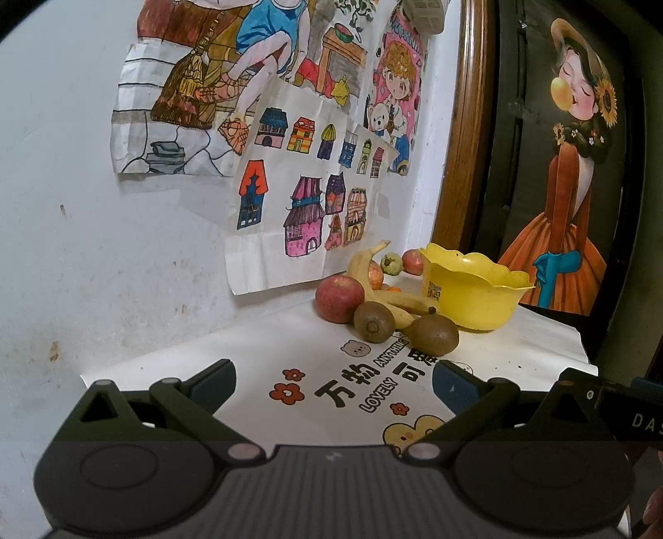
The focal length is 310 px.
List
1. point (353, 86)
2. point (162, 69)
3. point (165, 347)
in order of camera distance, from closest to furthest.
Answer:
point (162, 69), point (165, 347), point (353, 86)

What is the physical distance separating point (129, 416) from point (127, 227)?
8.52 inches

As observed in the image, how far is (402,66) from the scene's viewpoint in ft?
1.677

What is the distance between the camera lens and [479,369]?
1.174 ft

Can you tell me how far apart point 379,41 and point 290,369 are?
1.808 feet

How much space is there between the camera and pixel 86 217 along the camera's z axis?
0.184m

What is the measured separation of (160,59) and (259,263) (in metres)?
0.257

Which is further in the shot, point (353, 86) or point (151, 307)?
point (353, 86)

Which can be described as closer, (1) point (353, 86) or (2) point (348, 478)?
(2) point (348, 478)

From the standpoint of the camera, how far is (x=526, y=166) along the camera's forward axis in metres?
0.826

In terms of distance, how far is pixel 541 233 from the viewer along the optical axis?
89.5cm

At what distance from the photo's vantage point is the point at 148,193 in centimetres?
22.7

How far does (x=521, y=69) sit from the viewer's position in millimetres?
711

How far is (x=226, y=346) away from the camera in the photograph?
31.9 centimetres

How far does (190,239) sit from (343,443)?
0.776 feet

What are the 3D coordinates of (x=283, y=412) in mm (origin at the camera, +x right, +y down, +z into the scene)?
(-42, 106, 242)

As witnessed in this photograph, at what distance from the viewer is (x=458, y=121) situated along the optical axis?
0.666 meters

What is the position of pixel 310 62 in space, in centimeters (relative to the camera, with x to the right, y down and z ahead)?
(-2.9, -29.4, 32.3)

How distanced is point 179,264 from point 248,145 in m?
0.144

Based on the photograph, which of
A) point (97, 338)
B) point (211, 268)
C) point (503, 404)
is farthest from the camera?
point (211, 268)

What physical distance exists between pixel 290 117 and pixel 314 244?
0.614ft

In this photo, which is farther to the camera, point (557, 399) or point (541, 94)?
point (541, 94)

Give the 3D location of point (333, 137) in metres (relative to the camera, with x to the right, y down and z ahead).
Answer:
(0.001, -0.215, 0.407)
